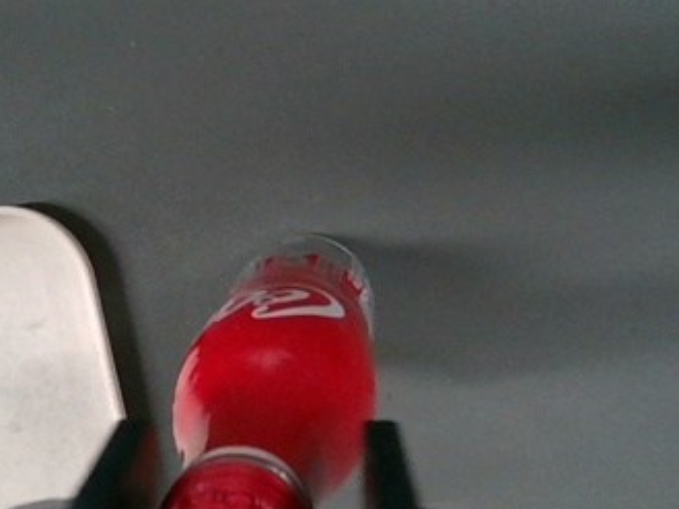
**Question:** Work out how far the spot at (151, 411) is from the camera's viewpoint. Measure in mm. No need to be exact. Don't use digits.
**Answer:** three hundred twelve millimetres

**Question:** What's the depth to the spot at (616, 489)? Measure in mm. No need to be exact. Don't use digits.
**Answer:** three hundred nineteen millimetres

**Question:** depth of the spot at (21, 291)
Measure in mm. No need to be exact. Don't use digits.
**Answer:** three hundred two millimetres

